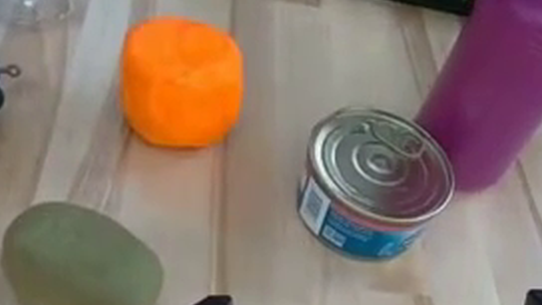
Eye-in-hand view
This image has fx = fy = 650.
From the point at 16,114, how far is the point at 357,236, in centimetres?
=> My estimate is 20.6 cm.
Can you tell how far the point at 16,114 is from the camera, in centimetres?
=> Maybe 38.8 cm.
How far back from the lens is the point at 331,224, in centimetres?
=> About 35.7 cm from the camera.
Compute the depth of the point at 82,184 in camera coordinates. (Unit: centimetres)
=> About 36.3 cm from the camera.
